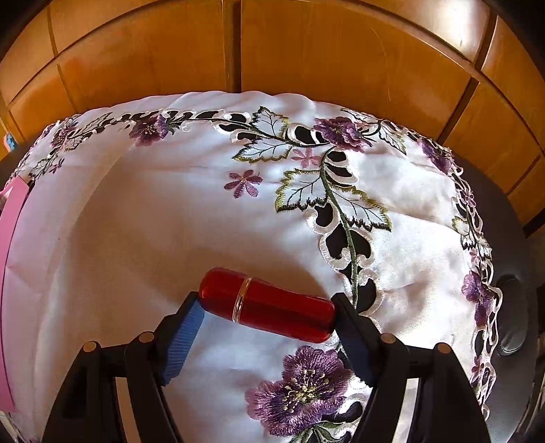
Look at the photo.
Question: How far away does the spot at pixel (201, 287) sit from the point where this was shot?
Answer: The z-distance from the camera to the spot at pixel (201, 287) is 10.0 cm.

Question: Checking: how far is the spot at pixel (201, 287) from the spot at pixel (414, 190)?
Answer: Straight-line distance, the spot at pixel (201, 287) to the spot at pixel (414, 190): 20.1 cm.

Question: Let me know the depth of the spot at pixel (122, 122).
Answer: The depth of the spot at pixel (122, 122) is 20.0 cm.

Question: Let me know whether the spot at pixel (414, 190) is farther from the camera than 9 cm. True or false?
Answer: true

